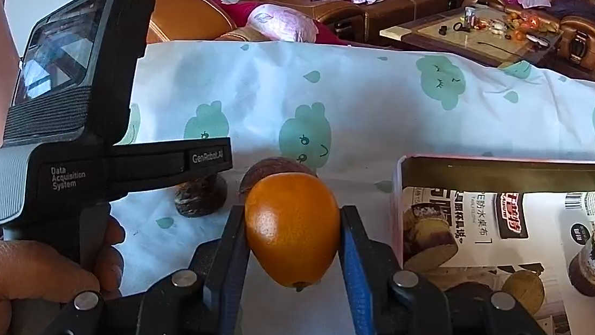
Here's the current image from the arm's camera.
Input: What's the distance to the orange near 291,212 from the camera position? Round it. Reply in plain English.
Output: From where the picture was taken, the orange near 291,212 is about 10 centimeters away.
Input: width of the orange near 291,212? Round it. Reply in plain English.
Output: Edge to edge, the orange near 291,212 spans 3 centimeters.
